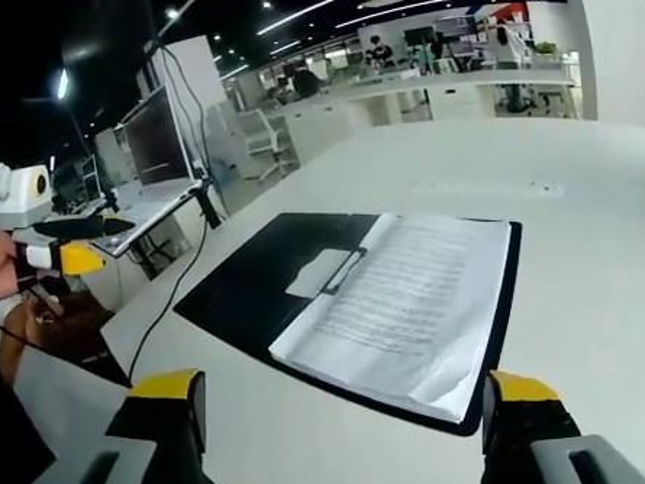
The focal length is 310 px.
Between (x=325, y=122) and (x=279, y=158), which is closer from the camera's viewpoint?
(x=325, y=122)

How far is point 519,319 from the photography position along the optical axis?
0.257 m

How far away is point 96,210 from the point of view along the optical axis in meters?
1.181

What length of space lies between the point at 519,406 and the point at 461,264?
301mm

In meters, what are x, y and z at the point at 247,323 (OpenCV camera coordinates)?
(-0.102, 0.109, 0.392)

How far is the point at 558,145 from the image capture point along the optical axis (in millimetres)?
565

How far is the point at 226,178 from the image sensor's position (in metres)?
3.904

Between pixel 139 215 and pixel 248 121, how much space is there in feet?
9.958

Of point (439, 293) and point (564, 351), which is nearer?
point (564, 351)

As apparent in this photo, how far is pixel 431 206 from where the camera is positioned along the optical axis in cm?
50.5

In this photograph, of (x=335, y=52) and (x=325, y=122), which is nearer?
(x=325, y=122)

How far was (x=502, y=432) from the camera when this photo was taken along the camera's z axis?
0.203 feet

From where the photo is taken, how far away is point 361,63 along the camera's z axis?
470.5 centimetres

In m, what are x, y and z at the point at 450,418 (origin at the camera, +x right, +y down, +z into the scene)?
(0.101, 0.142, 0.201)

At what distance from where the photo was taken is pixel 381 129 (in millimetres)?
1124

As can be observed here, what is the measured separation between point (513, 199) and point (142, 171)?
3.038ft

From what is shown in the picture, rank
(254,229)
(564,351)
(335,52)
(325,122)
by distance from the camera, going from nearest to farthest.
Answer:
(564,351), (254,229), (325,122), (335,52)

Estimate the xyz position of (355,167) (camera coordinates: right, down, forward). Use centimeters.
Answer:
(8.8, -20.0, 80.1)

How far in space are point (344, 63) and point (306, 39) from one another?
0.835 metres

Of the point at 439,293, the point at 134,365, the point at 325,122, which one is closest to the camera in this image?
the point at 439,293

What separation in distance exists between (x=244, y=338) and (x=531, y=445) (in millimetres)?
362

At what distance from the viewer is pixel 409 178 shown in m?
0.633

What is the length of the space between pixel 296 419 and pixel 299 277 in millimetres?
226
